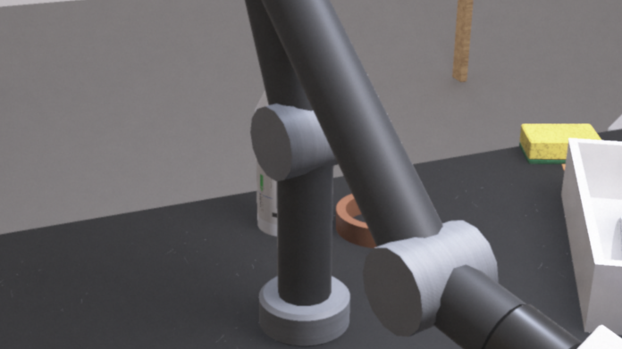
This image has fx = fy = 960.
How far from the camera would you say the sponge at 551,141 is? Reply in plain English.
The estimated depth of the sponge at 551,141 from the camera is 124.6 cm.

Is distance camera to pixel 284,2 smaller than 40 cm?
no

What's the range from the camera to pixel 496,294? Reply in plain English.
The camera sees pixel 496,294 at a depth of 63.9 cm.

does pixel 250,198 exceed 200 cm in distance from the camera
no

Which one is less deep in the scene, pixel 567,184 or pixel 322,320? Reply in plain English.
Of the two, pixel 567,184 and pixel 322,320, the one nearest the camera is pixel 322,320.

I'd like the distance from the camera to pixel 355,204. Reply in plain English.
From where the picture was taken, pixel 355,204 is about 111.7 cm away.

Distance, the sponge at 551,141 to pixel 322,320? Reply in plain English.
The sponge at 551,141 and pixel 322,320 sit about 51.0 cm from each other.

